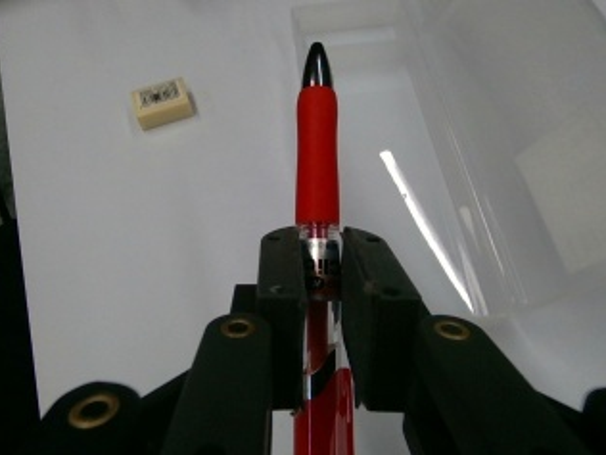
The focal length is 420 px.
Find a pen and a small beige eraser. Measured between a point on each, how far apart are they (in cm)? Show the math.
Pen: at (325, 442), depth ≈ 8.5 cm
Small beige eraser: at (163, 106), depth ≈ 24.3 cm
Offset in the image plane ≈ 13.8 cm
Depth offset = 24.3 - 8.5 = 15.8 cm
Straight-line distance = √(offset in the image plane² + depth offset²) = √(13.8² + 15.8²) = 21.0 cm
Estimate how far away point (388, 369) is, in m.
0.071
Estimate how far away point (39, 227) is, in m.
0.223
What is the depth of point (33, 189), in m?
0.236
